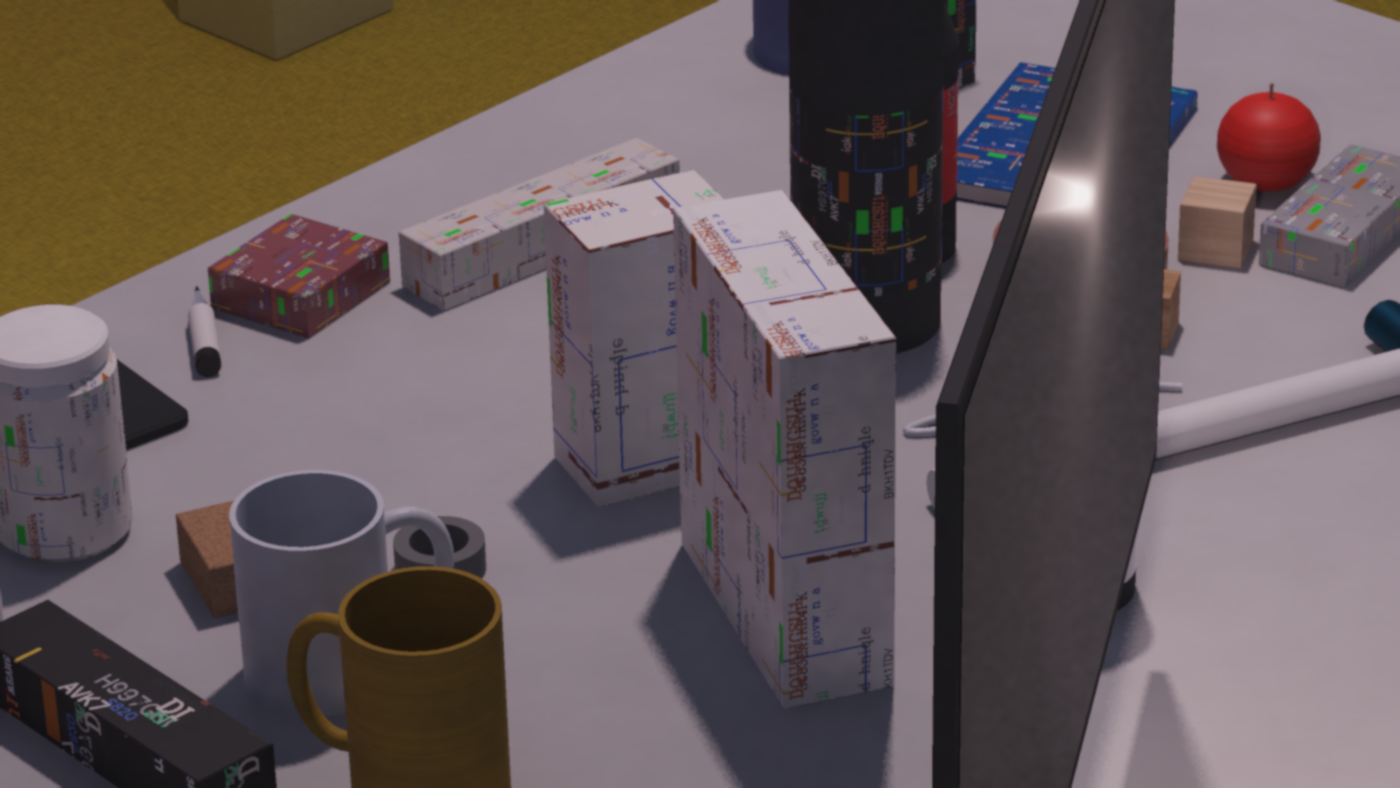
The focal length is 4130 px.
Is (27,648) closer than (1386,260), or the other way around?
(27,648)

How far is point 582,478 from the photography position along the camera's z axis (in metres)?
2.266

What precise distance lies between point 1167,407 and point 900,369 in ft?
0.514

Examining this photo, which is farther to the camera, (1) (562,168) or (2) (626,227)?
(1) (562,168)

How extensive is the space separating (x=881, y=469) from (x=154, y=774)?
0.384m

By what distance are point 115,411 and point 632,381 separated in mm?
276

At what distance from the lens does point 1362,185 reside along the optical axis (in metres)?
2.505

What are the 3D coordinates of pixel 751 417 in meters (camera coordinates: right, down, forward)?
(0.025, 0.012, 2.045)

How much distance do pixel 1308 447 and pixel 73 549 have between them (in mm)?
680

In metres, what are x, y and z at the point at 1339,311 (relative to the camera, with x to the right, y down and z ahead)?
(0.376, -0.048, 2.429)

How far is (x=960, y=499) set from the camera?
1.406 meters

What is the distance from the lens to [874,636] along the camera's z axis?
2.077 m

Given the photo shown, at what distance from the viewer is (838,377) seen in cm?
199.6

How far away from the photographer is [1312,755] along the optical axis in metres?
2.038

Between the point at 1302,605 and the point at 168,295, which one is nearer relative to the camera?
the point at 1302,605

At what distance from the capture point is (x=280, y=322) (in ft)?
7.975

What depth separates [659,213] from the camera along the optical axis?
2209 millimetres
